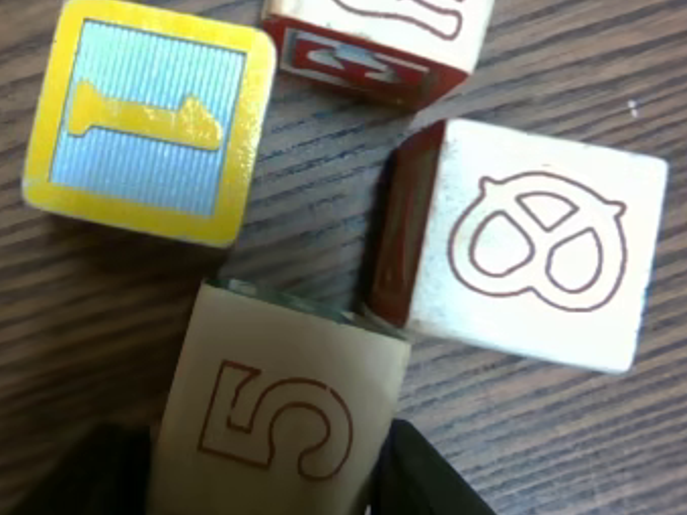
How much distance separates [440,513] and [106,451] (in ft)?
0.127

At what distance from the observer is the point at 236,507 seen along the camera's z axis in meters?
0.085

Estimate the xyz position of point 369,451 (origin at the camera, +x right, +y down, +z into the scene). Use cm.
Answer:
(0.3, 2.5, 8.7)

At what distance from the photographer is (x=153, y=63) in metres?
0.083

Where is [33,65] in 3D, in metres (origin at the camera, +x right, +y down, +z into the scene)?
(-0.055, -0.034, 0.109)

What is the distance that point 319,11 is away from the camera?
0.086 meters

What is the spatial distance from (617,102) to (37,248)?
0.106 metres

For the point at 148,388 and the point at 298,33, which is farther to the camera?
the point at 148,388

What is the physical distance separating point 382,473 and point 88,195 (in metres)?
0.052

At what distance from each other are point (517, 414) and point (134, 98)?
8.5cm

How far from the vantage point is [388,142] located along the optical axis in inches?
4.66

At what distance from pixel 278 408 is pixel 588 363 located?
4.1cm

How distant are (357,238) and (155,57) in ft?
0.163

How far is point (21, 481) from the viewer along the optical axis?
11.1 cm

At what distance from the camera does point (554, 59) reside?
0.123 meters

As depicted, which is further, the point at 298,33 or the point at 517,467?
the point at 517,467

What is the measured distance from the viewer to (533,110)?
12.2 cm

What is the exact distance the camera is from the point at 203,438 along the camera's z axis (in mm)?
85

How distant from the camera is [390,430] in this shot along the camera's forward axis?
9.0 cm

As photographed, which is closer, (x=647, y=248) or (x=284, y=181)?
(x=647, y=248)

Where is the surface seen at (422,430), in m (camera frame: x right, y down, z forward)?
(0.013, 0.030, 0.121)
